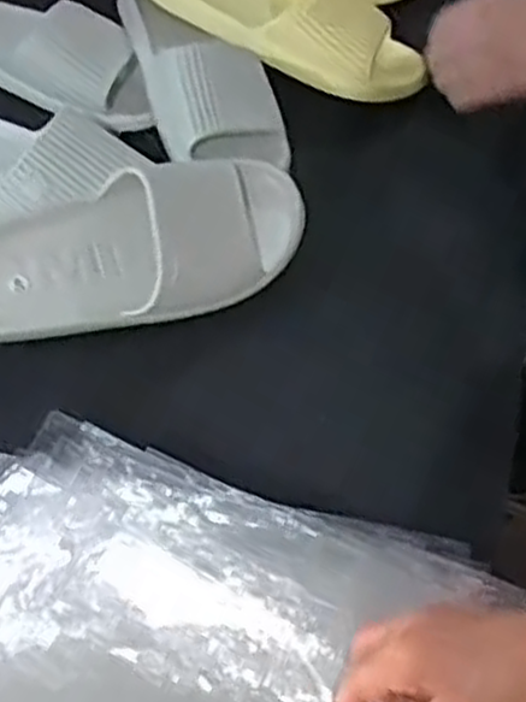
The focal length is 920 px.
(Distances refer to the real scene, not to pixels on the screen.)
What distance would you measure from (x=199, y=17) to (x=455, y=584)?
0.522m

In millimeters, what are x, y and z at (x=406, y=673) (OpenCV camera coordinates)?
(70, 157, 457)

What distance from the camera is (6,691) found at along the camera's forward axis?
1.589 feet

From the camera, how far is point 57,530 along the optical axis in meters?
0.512

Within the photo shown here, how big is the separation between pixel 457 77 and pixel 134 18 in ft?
1.016

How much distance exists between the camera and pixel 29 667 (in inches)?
19.36

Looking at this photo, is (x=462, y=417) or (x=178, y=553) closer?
(x=178, y=553)

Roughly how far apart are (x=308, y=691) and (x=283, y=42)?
0.528m

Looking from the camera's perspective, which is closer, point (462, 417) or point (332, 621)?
point (332, 621)

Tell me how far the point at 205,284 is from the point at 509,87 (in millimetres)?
262

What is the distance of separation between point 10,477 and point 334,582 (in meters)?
0.192

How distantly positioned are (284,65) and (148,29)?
0.129 metres

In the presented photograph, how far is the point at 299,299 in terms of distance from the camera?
69.8 centimetres

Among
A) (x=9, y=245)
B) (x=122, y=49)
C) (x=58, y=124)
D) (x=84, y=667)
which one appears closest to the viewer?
(x=84, y=667)

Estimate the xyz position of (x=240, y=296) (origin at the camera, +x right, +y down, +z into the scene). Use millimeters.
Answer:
(-17, -40, 669)

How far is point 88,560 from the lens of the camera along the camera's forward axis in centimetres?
51.1

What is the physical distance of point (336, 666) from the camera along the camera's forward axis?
0.508 m

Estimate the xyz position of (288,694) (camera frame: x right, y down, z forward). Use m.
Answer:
(0.013, 0.183, 0.502)

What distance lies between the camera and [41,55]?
2.555 ft

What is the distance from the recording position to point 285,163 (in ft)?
2.460

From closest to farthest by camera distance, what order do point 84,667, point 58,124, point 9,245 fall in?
1. point 84,667
2. point 9,245
3. point 58,124

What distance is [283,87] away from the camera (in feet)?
2.644

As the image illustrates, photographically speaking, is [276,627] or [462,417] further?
[462,417]
